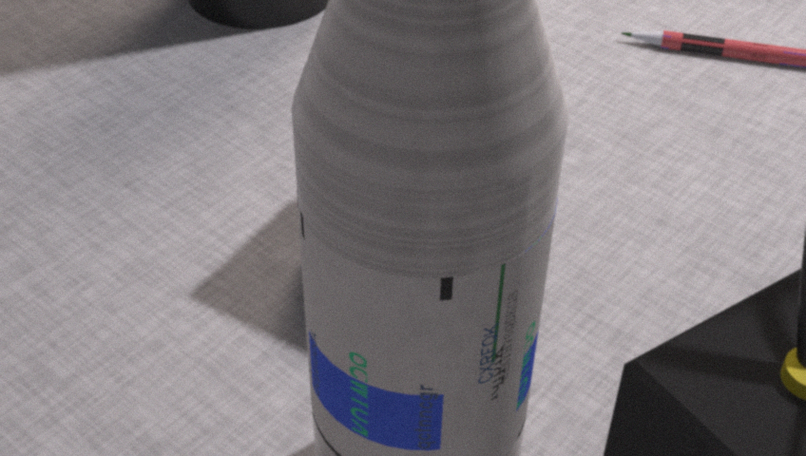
By my estimate, pixel <281, 117> is 46 centimeters from the camera.
In this image, the depth of pixel <388, 207> is roughly 21 centimeters.
The z-distance from the camera to pixel <521, 148> is 21 centimeters.
Pixel <206, 387> is at a depth of 35 centimeters.
From the lens, pixel <522, 283> is about 24 centimeters away.
The distance from the camera to pixel <738, 43> comes out to 50 centimeters.
